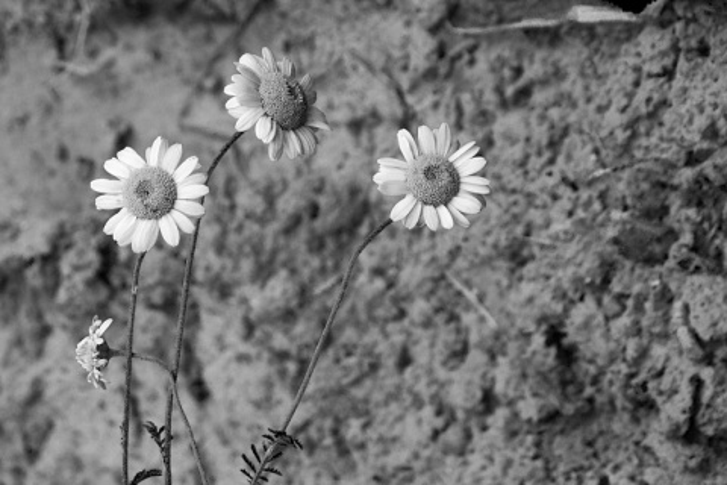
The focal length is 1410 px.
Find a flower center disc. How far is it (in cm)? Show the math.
Pixel: (283, 100)
Endpoints: (265, 73), (300, 126)
Span in pixels = sqrt((300 - 265)^2 + (126 - 73)^2) = 64 px
Physical span ≈ 1.6 cm
Depth = focal length * physical span / span in pixels = 1410 * 1.6 / 64 = 35.2 cm
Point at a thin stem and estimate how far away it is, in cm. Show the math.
Pixel: (330, 320)
Endpoints: (282, 431), (386, 219)
Span in pixels = sqrt((386 - 282)^2 + (431 - 219)^2) = 236 px
Physical span ≈ 6.0 cm
Depth = focal length * physical span / span in pixels = 1410 * 6.0 / 236 = 35.8 cm
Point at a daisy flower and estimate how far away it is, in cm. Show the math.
Pixel: (150, 196)
Endpoints: (103, 231), (197, 161)
Span in pixels = sqrt((197 - 103)^2 + (231 - 161)^2) = 117 px
Physical span ≈ 2.9 cm
Depth = focal length * physical span / span in pixels = 1410 * 2.9 / 117 = 34.9 cm
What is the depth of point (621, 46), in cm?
42.8
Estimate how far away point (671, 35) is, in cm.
42.0
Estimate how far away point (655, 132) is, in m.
0.421
